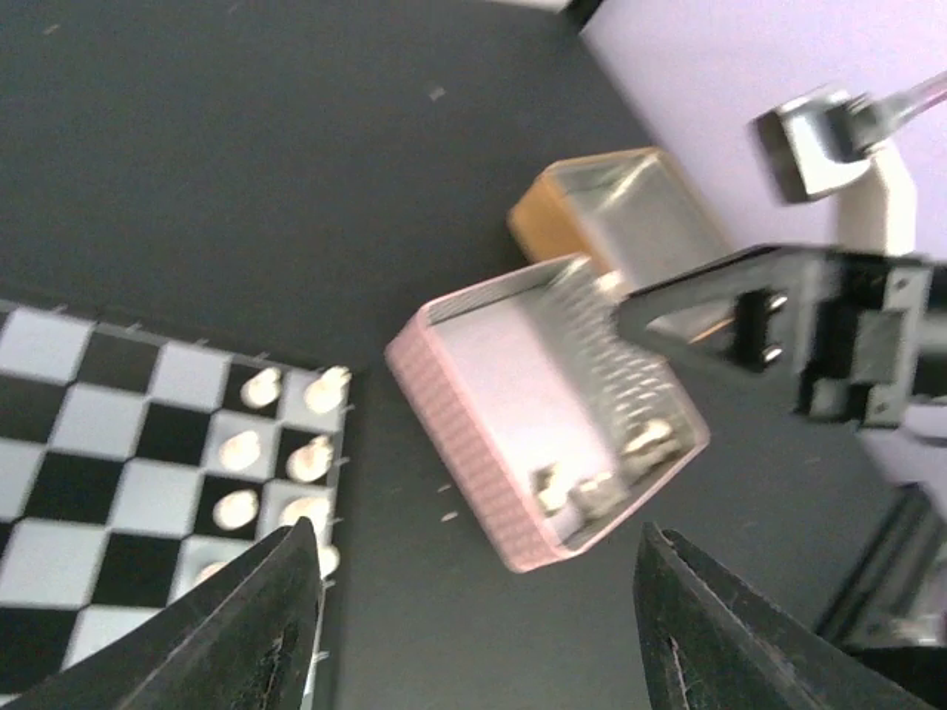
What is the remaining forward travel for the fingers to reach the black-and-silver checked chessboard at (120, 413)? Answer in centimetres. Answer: The black-and-silver checked chessboard: 15.8 cm.
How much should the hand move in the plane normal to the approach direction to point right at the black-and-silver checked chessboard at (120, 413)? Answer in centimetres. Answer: It's 16.9 cm left and 6.9 cm down.
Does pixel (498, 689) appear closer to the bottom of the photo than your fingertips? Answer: Yes.
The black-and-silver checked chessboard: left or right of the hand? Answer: From what I can see, left.
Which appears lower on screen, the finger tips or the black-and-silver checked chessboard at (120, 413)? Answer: The finger tips are lower in the camera image.
